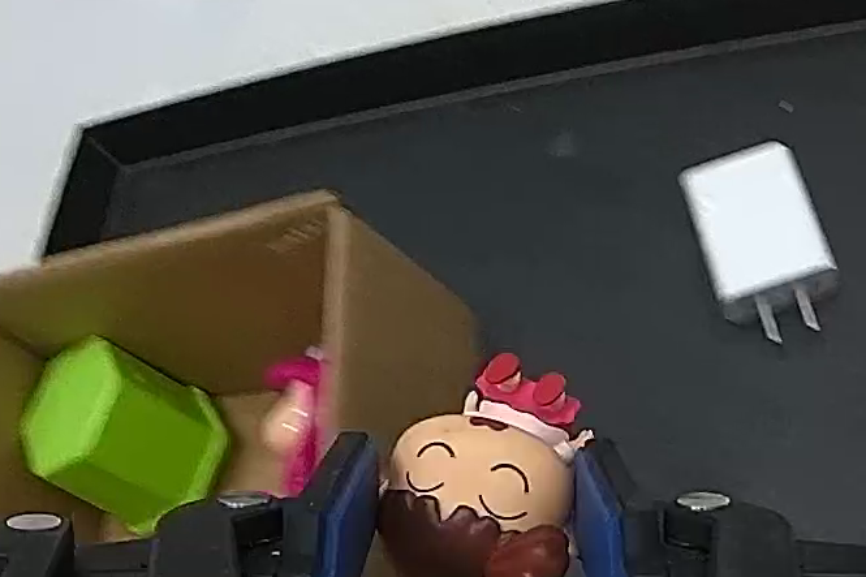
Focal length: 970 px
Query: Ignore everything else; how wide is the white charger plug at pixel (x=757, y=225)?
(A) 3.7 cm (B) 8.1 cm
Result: (A)
